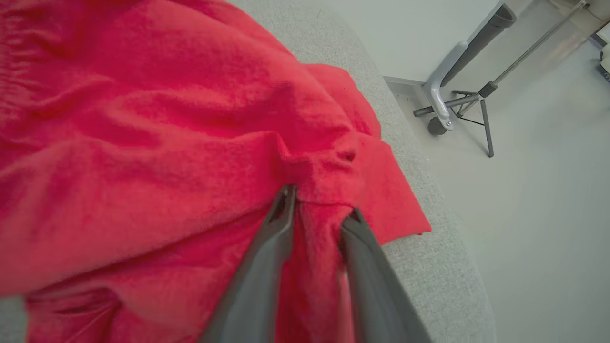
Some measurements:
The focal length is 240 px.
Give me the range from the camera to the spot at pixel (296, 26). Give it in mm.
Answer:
about 269 mm
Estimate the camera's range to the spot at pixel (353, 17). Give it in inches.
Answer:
about 24.8 in
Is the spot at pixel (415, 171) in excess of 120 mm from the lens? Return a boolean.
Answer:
true
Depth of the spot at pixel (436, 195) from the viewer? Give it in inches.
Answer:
about 8.0 in
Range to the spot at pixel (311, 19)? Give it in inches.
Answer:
about 11.6 in
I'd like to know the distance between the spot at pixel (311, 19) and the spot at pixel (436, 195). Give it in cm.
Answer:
about 25.4 cm
